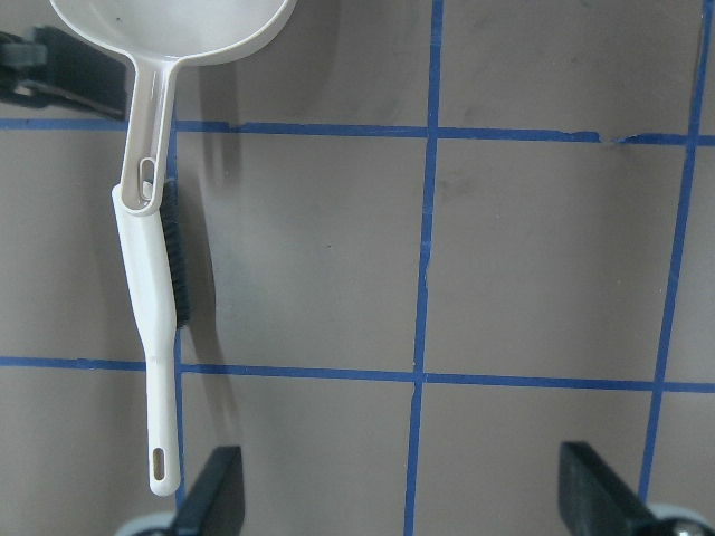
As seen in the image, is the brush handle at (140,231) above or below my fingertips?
The brush handle at (140,231) appears above the fingertips in the image.
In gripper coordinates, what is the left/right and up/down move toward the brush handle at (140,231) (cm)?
Move 20.3 cm left and 6.3 cm up.
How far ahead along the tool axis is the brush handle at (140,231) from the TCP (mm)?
About 295 mm.
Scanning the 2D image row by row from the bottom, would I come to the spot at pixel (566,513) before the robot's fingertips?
Yes.
